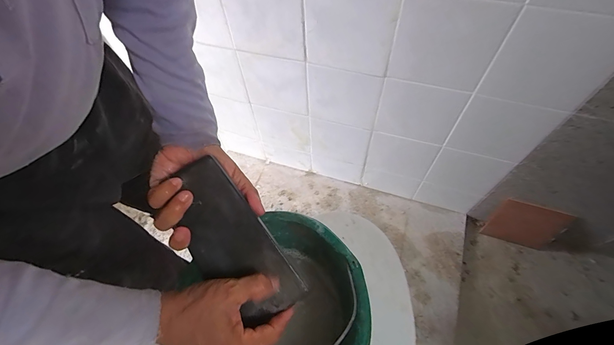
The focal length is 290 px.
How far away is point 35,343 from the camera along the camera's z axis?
0.721ft

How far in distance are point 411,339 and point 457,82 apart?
0.54 m

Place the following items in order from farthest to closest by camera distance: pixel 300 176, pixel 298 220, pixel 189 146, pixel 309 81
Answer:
pixel 300 176 > pixel 309 81 > pixel 298 220 > pixel 189 146

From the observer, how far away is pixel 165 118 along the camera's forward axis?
332 mm

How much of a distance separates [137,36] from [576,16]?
2.135 feet

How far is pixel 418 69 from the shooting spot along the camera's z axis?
675mm

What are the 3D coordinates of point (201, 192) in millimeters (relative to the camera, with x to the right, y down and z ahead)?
(-115, 22, 321)

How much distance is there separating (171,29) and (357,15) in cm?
44.1

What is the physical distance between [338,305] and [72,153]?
16.25 inches

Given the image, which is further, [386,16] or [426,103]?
[426,103]

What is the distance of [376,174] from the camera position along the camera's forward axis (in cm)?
104.9

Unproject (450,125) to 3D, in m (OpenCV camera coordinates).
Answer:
(0.378, -0.125, 0.769)

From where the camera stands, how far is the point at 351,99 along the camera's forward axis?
80.2 cm

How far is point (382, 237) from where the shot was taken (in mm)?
619

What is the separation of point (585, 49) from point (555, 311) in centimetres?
77.9

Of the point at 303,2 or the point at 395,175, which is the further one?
the point at 395,175

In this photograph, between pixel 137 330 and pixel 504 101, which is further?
pixel 504 101

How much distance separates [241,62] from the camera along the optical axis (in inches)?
32.46

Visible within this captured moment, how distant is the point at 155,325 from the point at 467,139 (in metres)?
0.82

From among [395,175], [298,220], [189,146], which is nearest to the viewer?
[189,146]

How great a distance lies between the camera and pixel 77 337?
232 mm

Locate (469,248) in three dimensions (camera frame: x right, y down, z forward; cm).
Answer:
(55.8, 26.2, 100.6)

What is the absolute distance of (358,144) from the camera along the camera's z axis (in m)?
0.95
